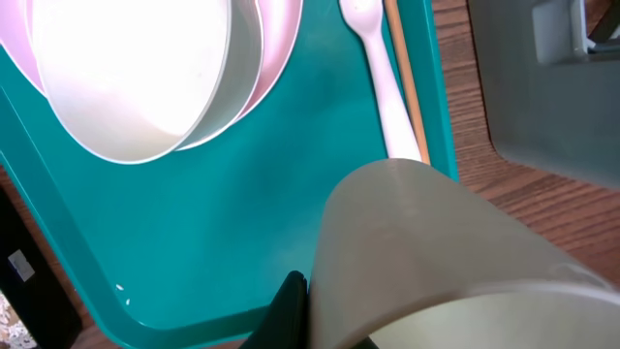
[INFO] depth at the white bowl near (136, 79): 18.6 cm
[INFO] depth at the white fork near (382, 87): 21.1 cm
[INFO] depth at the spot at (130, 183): 23.5 cm
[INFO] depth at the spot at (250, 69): 16.3 cm
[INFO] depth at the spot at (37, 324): 23.2 cm
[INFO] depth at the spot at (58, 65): 16.3 cm
